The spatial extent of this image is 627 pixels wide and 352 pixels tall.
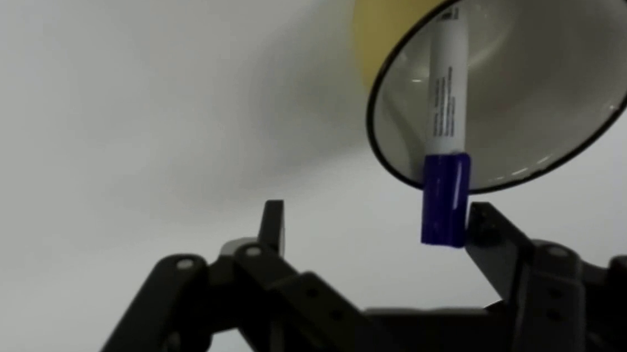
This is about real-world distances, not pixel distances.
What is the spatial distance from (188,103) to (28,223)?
0.587ft

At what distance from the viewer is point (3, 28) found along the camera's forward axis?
20.5 cm

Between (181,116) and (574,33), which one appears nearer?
(574,33)

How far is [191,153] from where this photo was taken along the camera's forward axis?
0.275m

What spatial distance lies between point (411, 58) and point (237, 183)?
14.9cm

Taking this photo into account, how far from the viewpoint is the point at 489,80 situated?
209 mm

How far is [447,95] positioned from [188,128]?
0.530 feet

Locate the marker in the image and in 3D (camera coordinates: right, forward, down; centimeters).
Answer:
[449,97], at (5.7, 17.3, -3.3)

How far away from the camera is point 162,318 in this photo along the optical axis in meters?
0.090

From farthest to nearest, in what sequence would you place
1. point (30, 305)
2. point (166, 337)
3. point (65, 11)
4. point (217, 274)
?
1. point (30, 305)
2. point (65, 11)
3. point (217, 274)
4. point (166, 337)

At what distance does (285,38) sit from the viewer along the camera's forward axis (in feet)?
0.727

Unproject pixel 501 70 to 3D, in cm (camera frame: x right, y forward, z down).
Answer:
(9.3, 20.5, -5.2)

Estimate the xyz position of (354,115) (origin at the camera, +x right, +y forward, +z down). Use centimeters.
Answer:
(2.6, 26.4, -3.9)

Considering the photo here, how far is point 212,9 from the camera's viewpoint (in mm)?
207

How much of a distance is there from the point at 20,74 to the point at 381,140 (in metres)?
0.202

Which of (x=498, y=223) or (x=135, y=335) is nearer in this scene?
(x=135, y=335)

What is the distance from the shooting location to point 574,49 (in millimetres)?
163

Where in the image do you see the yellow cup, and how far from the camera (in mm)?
(398, 19), 141 mm

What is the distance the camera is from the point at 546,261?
11.6 centimetres
